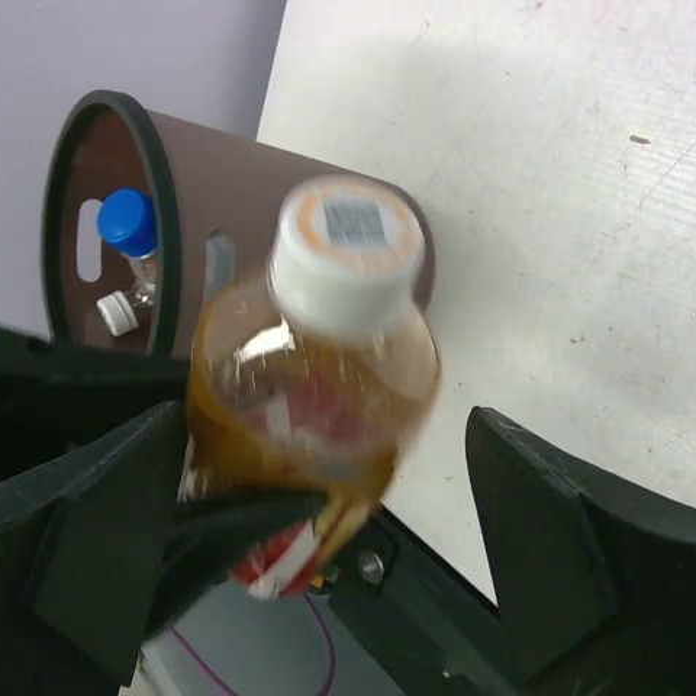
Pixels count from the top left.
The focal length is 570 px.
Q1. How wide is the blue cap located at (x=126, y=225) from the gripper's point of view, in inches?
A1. 1.1 inches.

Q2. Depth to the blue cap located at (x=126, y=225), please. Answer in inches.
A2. 11.1 inches.

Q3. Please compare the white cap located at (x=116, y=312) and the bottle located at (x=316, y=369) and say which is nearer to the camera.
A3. The bottle.

